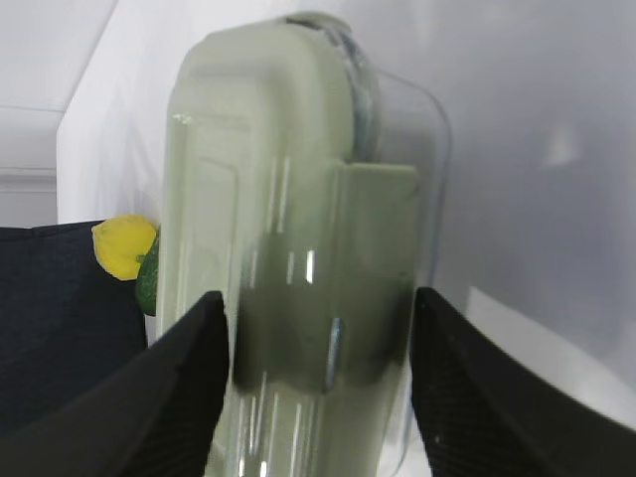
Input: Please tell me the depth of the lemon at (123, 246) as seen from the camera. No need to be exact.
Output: 36 centimetres.
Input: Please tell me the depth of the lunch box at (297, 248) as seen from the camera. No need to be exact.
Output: 10 centimetres.
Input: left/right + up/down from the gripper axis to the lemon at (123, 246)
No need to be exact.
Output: 14 centimetres to the left, 9 centimetres down.
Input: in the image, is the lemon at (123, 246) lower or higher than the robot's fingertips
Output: Higher.
